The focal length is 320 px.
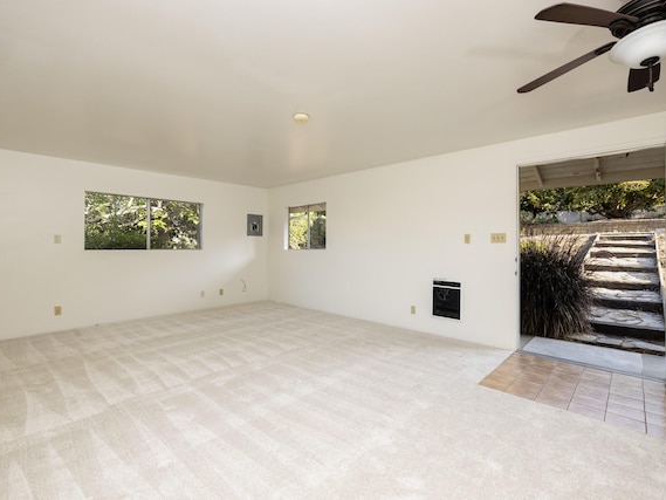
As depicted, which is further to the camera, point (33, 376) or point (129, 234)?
point (129, 234)

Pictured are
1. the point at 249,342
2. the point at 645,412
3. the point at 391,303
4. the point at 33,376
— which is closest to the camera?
the point at 645,412

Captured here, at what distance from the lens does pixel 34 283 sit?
13.6 feet

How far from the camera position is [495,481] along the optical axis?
1.64 meters

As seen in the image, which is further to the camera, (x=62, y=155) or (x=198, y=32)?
(x=62, y=155)

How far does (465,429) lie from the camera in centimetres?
210

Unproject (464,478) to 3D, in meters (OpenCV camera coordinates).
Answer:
(0.66, 1.16, 1.66)

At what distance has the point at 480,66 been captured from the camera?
2.16 m

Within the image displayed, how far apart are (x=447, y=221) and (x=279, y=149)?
2333 mm

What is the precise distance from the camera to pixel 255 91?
247 centimetres

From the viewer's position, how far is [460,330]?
4.13 meters

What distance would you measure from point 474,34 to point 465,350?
3.07m

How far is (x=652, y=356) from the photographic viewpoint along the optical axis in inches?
141

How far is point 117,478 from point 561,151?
449 centimetres

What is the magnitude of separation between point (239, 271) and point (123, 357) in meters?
3.18

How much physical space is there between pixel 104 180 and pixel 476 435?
549cm

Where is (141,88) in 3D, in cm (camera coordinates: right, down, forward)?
(-145, -122, 242)

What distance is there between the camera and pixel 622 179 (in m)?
4.94

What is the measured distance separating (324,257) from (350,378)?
121 inches

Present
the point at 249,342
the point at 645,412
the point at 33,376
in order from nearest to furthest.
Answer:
the point at 645,412 < the point at 33,376 < the point at 249,342

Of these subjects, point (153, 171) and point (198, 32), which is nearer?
point (198, 32)

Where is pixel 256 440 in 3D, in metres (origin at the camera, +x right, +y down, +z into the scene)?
(-0.46, 1.15, 1.94)

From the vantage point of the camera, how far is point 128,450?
182 centimetres
